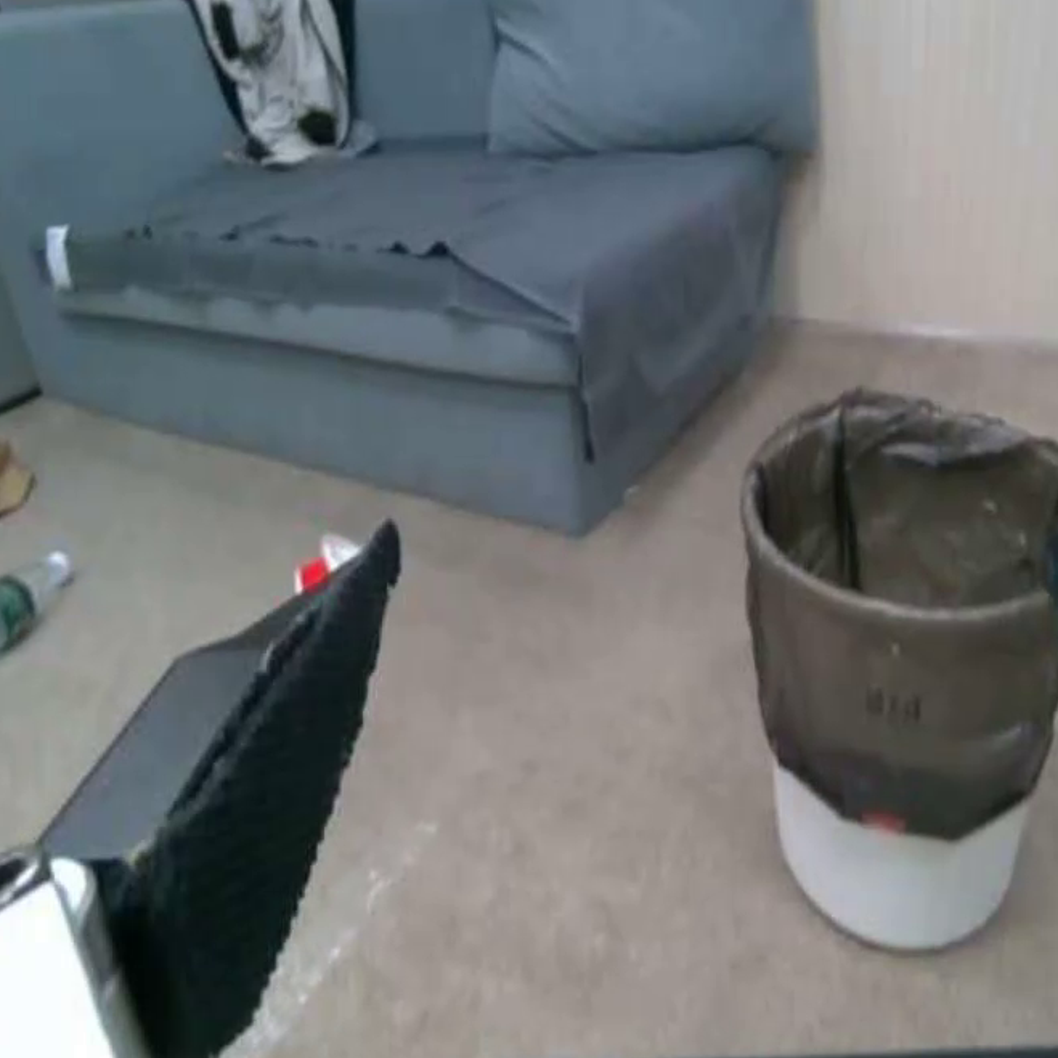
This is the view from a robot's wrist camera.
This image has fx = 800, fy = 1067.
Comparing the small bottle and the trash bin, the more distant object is the small bottle.
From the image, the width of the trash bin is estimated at 0.212 metres.
